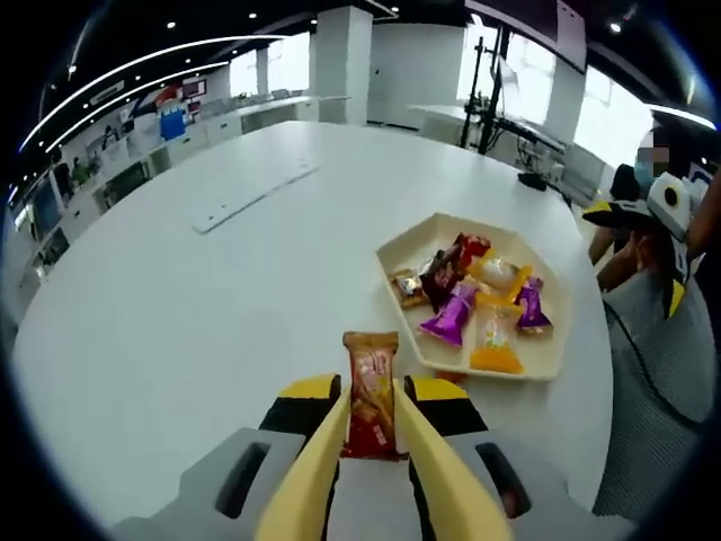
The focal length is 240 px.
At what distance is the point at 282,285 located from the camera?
23.0 centimetres

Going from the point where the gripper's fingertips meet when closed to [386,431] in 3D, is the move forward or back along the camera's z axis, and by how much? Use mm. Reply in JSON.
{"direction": "back", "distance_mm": 31}

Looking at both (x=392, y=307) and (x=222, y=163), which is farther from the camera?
(x=222, y=163)

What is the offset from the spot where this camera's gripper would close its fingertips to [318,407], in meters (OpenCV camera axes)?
(-0.016, -0.002, -0.049)

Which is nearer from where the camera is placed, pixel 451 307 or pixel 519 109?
pixel 451 307

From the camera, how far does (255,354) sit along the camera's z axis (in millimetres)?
175

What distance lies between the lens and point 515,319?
191mm

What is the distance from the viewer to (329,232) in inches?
11.60

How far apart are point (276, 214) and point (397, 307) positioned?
239 mm

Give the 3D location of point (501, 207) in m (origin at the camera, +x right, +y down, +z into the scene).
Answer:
(0.246, -0.122, 0.386)

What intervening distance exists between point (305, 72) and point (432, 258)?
5372 millimetres

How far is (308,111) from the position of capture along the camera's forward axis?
93.43 inches

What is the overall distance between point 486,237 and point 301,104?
293.9 cm

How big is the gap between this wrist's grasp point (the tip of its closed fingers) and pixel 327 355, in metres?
0.068

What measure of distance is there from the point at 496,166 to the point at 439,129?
1.633m

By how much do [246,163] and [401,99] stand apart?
178.46 inches

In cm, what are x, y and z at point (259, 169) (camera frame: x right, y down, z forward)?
(-24.9, -23.3, 45.8)

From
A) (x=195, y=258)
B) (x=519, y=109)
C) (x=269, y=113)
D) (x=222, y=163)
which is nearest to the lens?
(x=195, y=258)

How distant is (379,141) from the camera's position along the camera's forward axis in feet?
2.089

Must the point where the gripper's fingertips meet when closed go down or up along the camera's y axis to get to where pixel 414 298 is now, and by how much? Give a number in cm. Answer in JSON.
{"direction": "up", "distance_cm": 2.8}

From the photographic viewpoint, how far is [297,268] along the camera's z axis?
0.813ft

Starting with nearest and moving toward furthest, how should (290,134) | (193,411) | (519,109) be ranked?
(193,411), (290,134), (519,109)

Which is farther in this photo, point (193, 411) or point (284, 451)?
point (193, 411)

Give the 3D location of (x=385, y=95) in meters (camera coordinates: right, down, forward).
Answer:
(0.305, -3.516, 3.744)

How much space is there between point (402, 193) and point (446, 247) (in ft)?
0.503

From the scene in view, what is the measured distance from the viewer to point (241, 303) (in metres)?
0.210

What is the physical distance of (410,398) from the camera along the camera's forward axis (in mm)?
84
